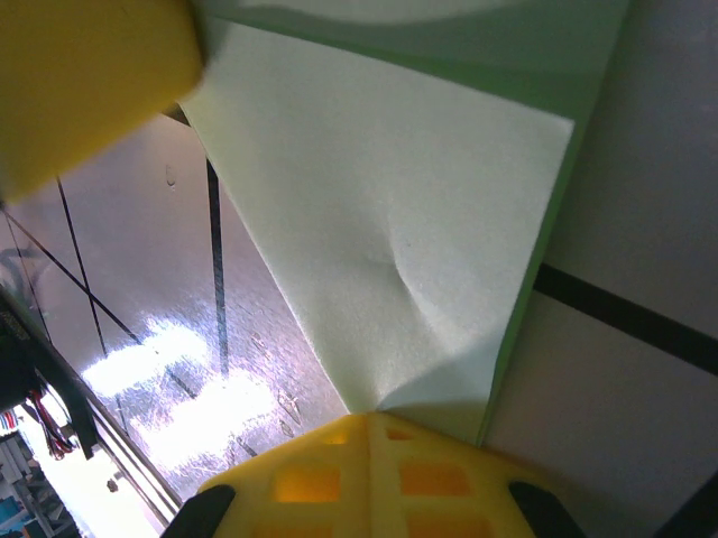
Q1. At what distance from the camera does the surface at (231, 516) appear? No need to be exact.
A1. ~6 cm

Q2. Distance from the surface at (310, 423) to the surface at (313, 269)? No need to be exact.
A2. ~5 cm

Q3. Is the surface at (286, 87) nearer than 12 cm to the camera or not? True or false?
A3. True

